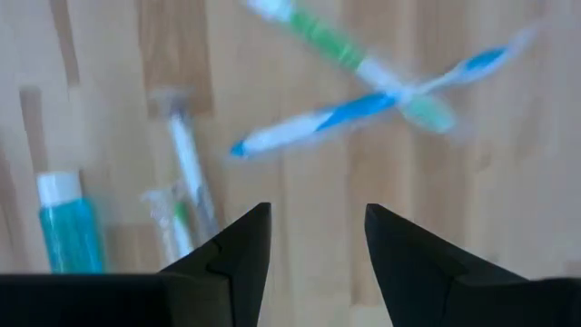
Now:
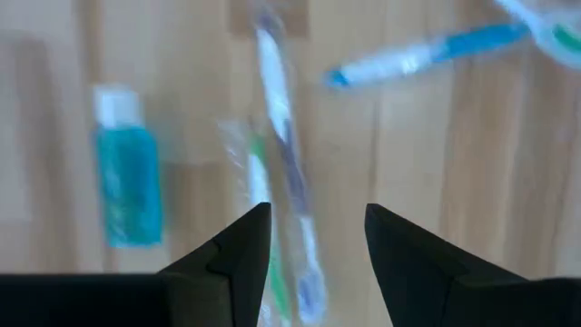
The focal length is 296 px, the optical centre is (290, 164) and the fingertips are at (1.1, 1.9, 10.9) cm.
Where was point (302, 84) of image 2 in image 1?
[212, 155]
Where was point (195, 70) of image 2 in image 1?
[122, 150]
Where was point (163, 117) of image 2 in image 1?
[99, 191]
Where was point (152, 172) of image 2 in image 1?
[89, 234]
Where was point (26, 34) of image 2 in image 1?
out of view
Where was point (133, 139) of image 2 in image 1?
[72, 211]
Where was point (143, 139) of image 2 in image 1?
[81, 210]
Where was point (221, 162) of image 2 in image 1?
[149, 223]
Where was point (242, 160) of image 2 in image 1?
[167, 221]
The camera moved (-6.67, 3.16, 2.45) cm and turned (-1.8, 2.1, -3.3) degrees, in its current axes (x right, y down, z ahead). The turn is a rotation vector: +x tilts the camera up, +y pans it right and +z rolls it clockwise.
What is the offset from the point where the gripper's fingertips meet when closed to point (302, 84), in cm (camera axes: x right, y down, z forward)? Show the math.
In image 1: (212, 155)
Lens distortion: small
With the camera's turn undone = (212, 155) rotated by (1.8, -2.1, 3.3) degrees = (201, 141)
Parallax in x = 201 - 302 = -101 px
Pixels from centre = 201 - 290 = -89 px
Depth = (focal length × move right - pixels from centre × move ahead) / parallax = (296 × (-6.67) - (-89) × 2.45) / (-101) = (-1974.32 - (-218.05)) / (-101) = -1756.27 / (-101) = 17.4 cm
Right of the camera = (x - centre x) × depth / focal length = (302 - 290) × 17.4 / 296 = 0.7 cm
Down from the camera = (y - centre y) × depth / focal length = (84 - 164) × 17.4 / 296 = -4.7 cm
Offset = (right, down, depth) - fingertips = (0.7, -4.7, 17.4) - (1.1, 1.9, 10.9) = (-0.4, -6.6, 6.5) cm
Between the fingers? no
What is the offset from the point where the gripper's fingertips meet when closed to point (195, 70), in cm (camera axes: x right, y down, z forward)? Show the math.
In image 1: (122, 150)
Lens distortion: small
With the camera's turn undone = (122, 150) rotated by (1.8, -2.1, 3.3) degrees = (108, 130)
Parallax in x = 108 - 195 = -87 px
Pixels from centre = 108 - 290 = -182 px
Depth = (focal length × move right - pixels from centre × move ahead) / parallax = (296 × (-6.67) - (-182) × 2.45) / (-87) = (-1974.32 - (-445.9)) / (-87) = -1528.42 / (-87) = 17.6 cm
Right of the camera = (x - centre x) × depth / focal length = (195 - 290) × 17.6 / 296 = -5.6 cm
Down from the camera = (y - centre y) × depth / focal length = (70 - 164) × 17.6 / 296 = -5.6 cm
Offset = (right, down, depth) - fingertips = (-5.6, -5.6, 17.6) - (1.1, 1.9, 10.9) = (-6.7, -7.5, 6.7) cm
Between the fingers? no
